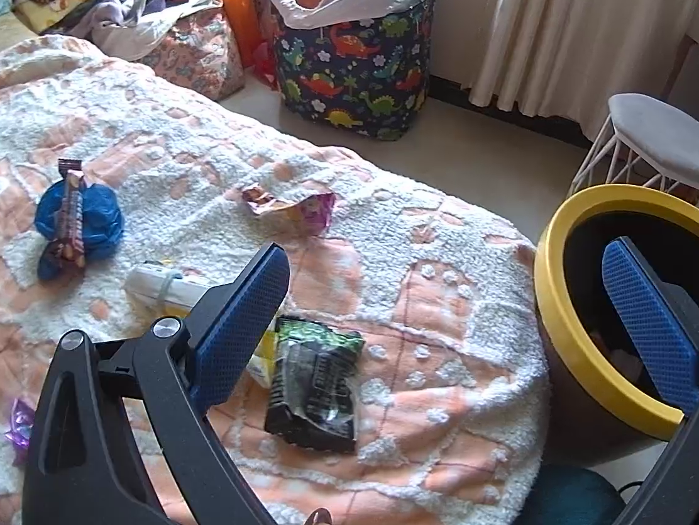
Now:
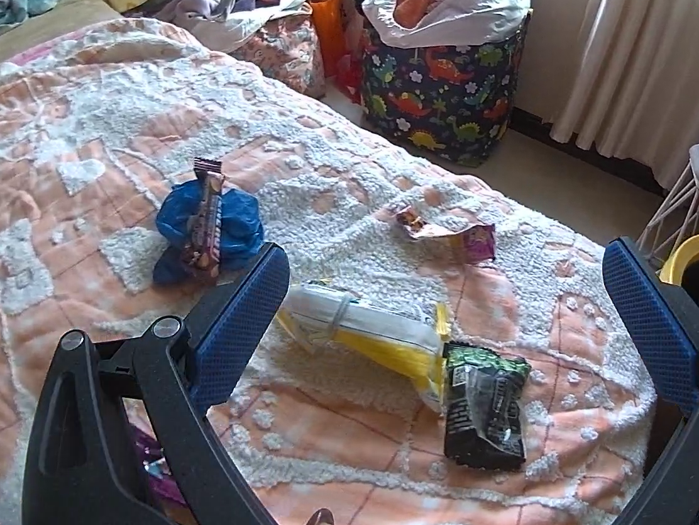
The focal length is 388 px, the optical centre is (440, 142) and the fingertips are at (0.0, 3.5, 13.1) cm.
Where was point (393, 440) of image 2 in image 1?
[226, 415]
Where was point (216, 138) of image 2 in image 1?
[95, 140]
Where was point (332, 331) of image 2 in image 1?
[161, 307]
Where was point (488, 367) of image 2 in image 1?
[310, 341]
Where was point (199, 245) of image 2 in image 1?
[63, 238]
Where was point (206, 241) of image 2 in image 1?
[68, 233]
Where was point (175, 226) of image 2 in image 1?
[48, 224]
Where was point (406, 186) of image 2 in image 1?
[259, 164]
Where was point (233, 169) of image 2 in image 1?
[105, 167]
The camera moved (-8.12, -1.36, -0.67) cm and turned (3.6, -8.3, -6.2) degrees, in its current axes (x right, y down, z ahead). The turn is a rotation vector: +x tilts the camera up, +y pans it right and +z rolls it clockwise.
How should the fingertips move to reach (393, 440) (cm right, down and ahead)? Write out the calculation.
Match in image 1: (226, 415)
Lens distortion: too large to triangulate
Depth ≈ 15.4 cm
Right of the camera ≈ -2.4 cm
Down from the camera ≈ 15.3 cm
Offset = (right, down, depth) - fingertips = (-2.4, 15.3, 15.4) - (0.0, 3.5, 13.1) = (-2.4, 11.8, 2.3) cm
Between the fingers? no
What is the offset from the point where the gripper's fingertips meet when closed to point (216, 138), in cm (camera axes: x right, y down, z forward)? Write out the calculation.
Match in image 1: (95, 140)
Lens distortion: too large to triangulate
Depth ≈ 30.6 cm
Right of the camera ≈ -20.1 cm
Down from the camera ≈ -0.4 cm
Offset = (right, down, depth) - fingertips = (-20.1, -0.4, 30.6) - (0.0, 3.5, 13.1) = (-20.1, -3.9, 17.5) cm
Between the fingers? no
